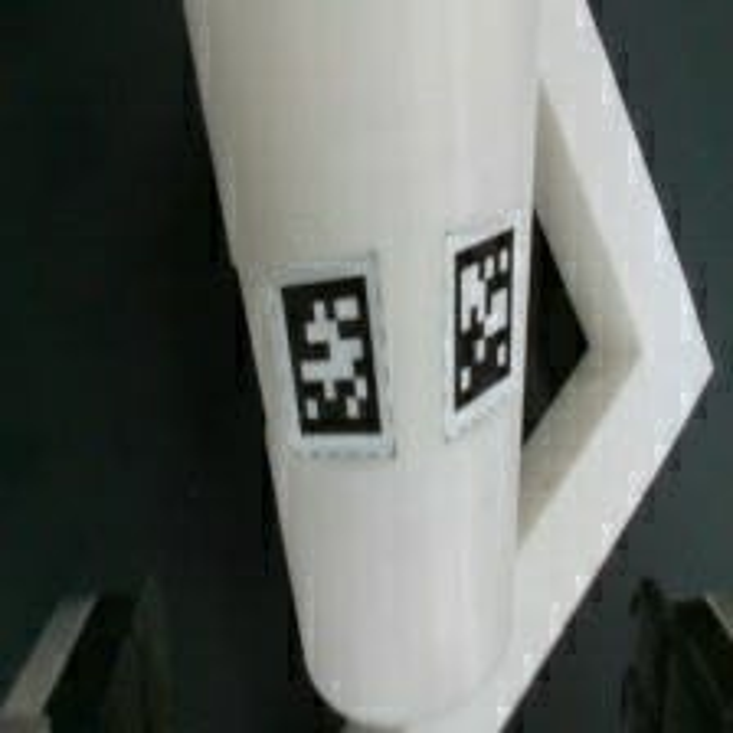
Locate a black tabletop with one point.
column 83, row 263
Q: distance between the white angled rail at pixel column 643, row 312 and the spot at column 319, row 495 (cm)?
11.2 cm
